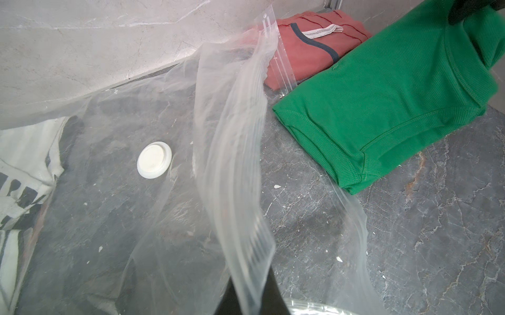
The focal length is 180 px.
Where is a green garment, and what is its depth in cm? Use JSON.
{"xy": [413, 84], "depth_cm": 22.2}
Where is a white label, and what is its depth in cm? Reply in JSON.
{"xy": [313, 34], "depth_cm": 39.8}
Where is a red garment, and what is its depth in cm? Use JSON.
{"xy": [311, 59], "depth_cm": 35.3}
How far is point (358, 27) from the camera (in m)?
0.408
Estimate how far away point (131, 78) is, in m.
0.383
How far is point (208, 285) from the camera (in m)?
0.195
